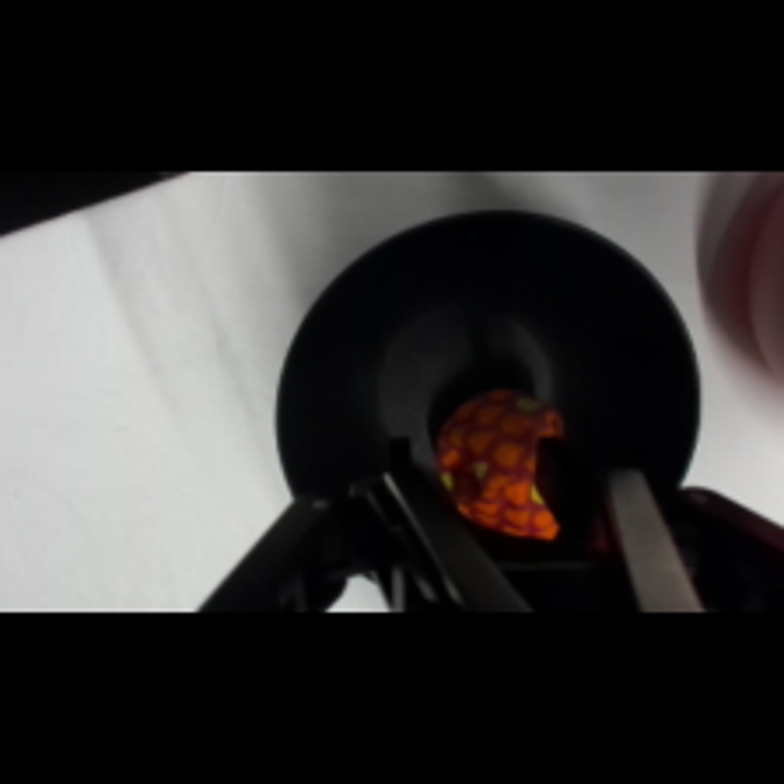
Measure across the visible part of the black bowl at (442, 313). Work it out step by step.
Actual span ≈ 16.0 cm
Edge pixels: (287, 357), (689, 349)
Apparent span = √((689 − 287)² + (357 − 349)²) = 402 px
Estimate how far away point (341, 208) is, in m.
0.21
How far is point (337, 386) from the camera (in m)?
0.21
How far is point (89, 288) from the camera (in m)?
0.23
